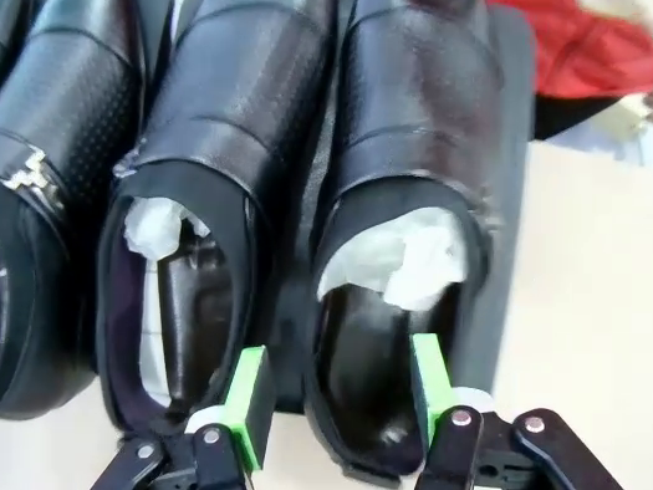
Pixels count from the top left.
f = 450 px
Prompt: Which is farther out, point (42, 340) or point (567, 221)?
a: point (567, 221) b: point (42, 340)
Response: a: point (567, 221)

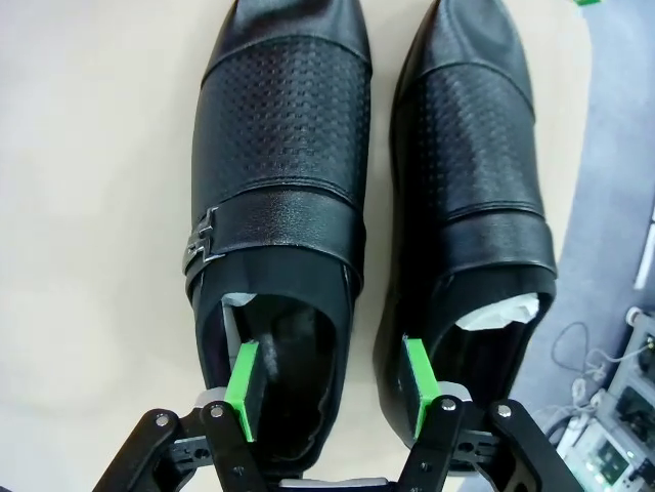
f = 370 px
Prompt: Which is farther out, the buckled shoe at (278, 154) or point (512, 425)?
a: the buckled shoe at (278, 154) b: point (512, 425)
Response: a: the buckled shoe at (278, 154)

